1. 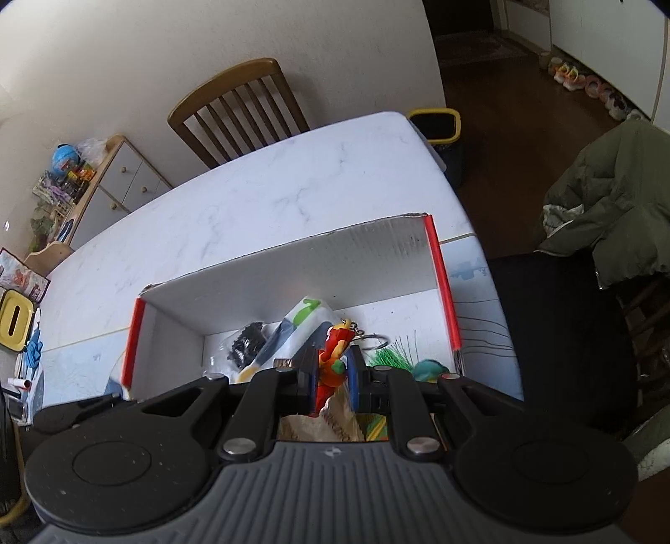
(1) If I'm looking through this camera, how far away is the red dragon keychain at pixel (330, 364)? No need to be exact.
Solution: 137 millimetres.
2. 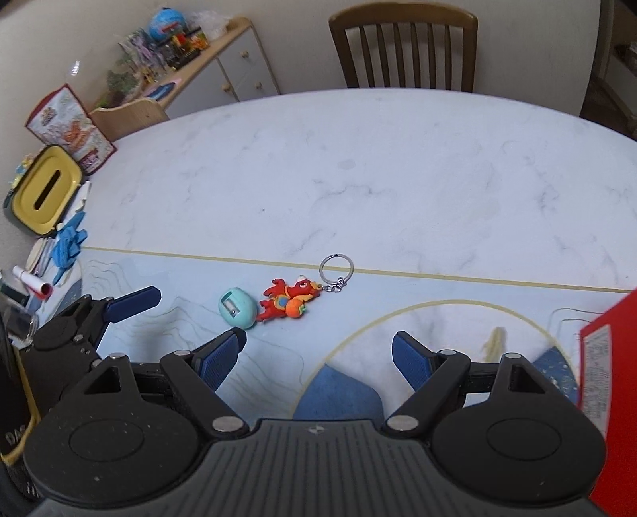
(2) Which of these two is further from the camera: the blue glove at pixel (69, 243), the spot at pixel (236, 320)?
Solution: The blue glove at pixel (69, 243).
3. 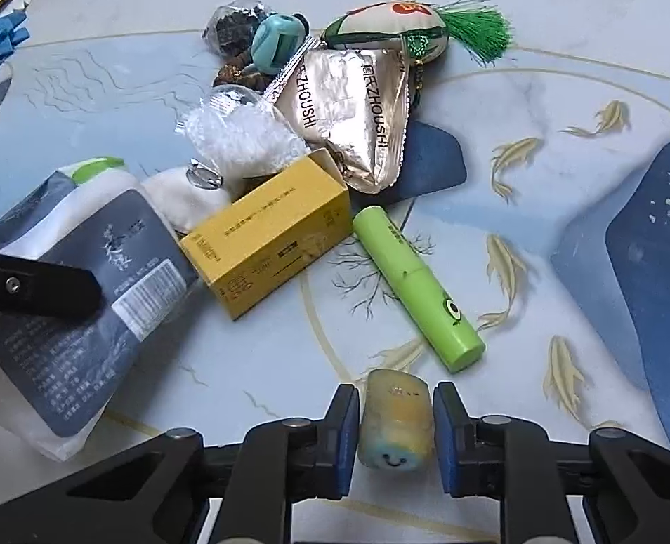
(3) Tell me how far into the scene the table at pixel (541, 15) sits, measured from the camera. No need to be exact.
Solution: 332 millimetres.
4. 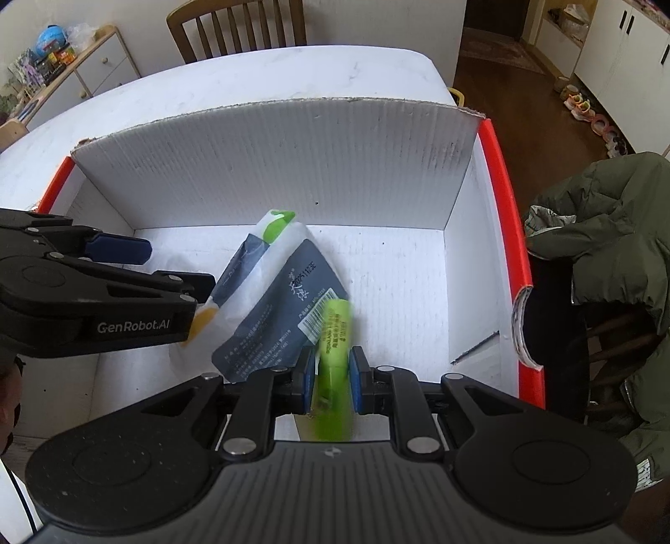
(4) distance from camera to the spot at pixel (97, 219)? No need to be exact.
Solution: 199 millimetres.
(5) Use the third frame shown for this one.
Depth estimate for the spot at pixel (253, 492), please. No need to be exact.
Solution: 72 millimetres.
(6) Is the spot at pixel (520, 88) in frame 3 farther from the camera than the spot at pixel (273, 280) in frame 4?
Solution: Yes.
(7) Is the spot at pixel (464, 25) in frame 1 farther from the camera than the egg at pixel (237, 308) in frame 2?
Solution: Yes.
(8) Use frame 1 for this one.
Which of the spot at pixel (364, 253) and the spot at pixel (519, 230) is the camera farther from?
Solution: The spot at pixel (519, 230).
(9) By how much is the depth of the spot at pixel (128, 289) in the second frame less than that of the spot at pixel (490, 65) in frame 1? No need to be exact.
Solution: 1293 millimetres.
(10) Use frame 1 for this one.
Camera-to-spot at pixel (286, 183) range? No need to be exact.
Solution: 436 millimetres.
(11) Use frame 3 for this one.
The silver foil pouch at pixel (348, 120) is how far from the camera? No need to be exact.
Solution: 249 millimetres.
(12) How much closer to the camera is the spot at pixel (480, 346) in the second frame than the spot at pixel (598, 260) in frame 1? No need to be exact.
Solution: 226 millimetres.
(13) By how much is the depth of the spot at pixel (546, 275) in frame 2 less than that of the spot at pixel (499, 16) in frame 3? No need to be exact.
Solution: 129 millimetres.
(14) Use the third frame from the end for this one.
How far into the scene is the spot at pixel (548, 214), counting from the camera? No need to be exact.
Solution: 229 millimetres.
